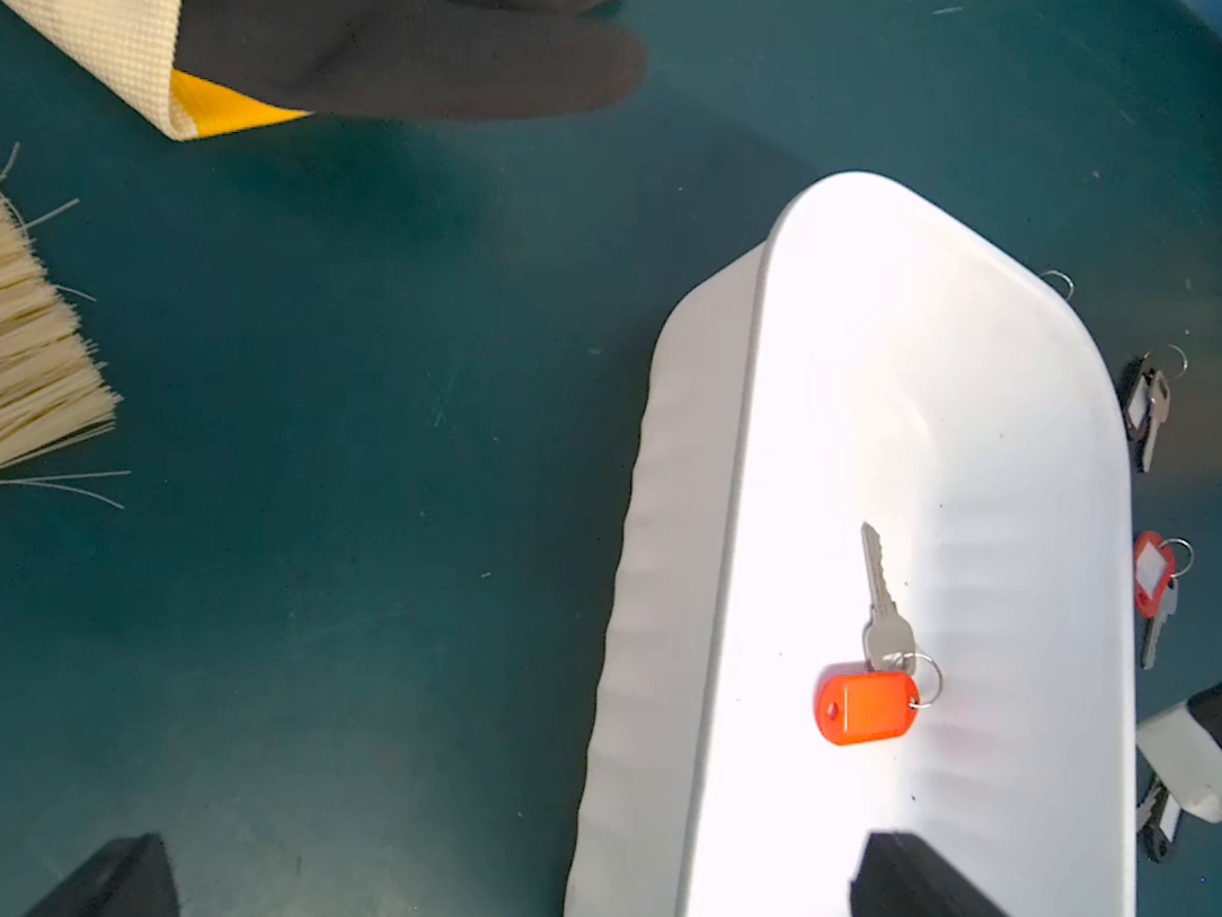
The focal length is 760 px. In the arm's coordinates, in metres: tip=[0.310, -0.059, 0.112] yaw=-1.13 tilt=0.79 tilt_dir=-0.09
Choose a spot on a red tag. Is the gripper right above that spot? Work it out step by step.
Red tag: pixel (1154, 566)
Going straight down, the gripper lands at: (326, 706)
Offset right in the image ≈ 0.384 m
Offset up in the image ≈ 0.029 m
Image right, in the arm's axes = (cos(yaw), sin(yaw)) = (cos(-1.13), sin(-1.13)) = (0.427, -0.904)
Image up, in the arm's axes = (-sin(yaw), cos(yaw)) = (0.904, 0.427)
Move = offset right × image right + offset up × image up = 0.384 × (0.427, -0.904) + 0.029 × (0.904, 0.427) = (0.190, -0.335) m
Target = tip + move = (0.310, -0.059) + (0.190, -0.335) = (0.500, -0.394) m
Length of the move = √(0.190² + (-0.335)²) = 0.385 m
Lined up (within 0.02 m)? 0.385 ≥ 0.02, so no
